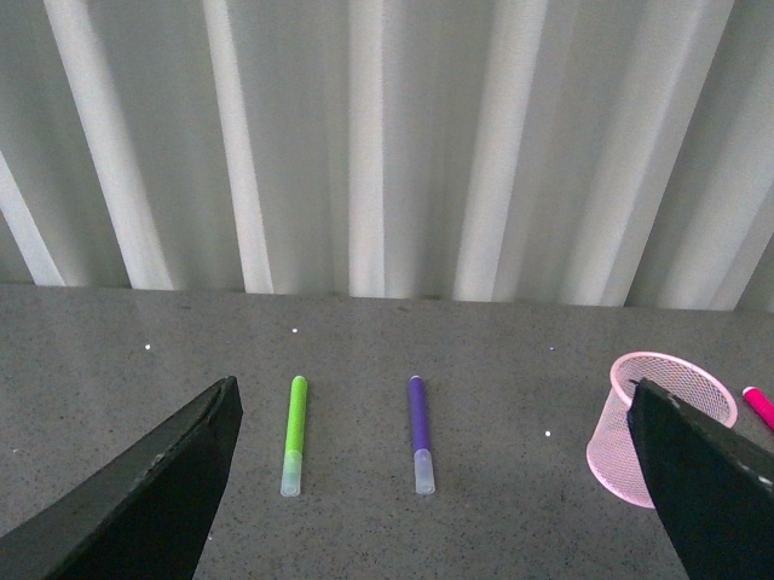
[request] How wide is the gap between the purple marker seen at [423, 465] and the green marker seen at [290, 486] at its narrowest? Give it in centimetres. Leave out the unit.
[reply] 9.6
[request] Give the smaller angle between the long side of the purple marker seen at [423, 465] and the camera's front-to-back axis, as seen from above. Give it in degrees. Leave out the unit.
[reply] 2
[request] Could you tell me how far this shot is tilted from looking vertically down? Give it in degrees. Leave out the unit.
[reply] 60
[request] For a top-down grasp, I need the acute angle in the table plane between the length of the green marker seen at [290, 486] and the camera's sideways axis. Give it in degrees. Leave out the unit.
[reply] 85
